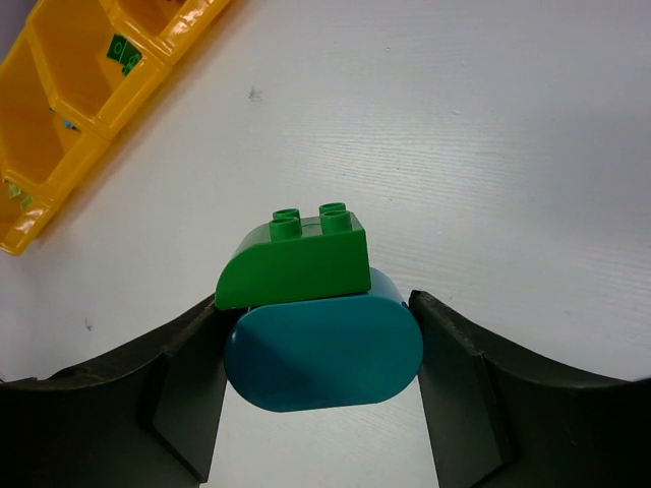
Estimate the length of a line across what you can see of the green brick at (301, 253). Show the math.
Actual size ≈ 4.1 cm
Edges: (228, 263), (366, 245)
Apparent size = √((366 − 228)² + (263 − 245)²) = 139 px
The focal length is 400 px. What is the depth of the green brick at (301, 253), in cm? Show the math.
Depth = focal length × actual size / apparent size = 400 × 4.1 / 139 = 11.8 cm
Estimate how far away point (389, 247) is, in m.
0.321
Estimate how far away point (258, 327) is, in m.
0.123
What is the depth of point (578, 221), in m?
0.260
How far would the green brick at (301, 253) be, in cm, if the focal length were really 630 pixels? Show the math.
Depth = focal length × actual size / apparent size = 630 × 4.1 / 139 = 18.6 cm
